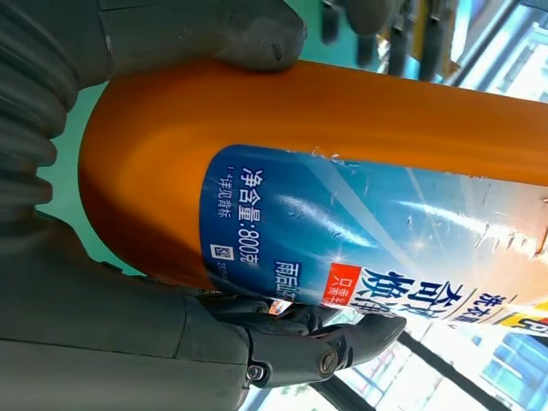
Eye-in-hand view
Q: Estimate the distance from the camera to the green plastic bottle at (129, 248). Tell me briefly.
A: I can't see the green plastic bottle here.
